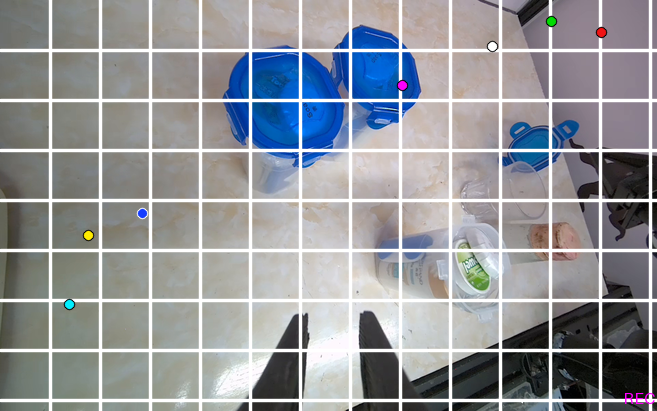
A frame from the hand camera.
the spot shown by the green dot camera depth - 647 mm.
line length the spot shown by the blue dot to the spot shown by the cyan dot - 91 mm.
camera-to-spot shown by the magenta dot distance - 215 mm.
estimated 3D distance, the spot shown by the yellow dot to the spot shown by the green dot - 1081 mm.
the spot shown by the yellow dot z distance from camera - 223 mm.
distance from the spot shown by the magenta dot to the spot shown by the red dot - 746 mm.
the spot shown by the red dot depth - 563 mm.
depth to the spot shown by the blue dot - 242 mm.
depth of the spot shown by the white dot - 557 mm.
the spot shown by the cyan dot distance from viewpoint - 209 mm.
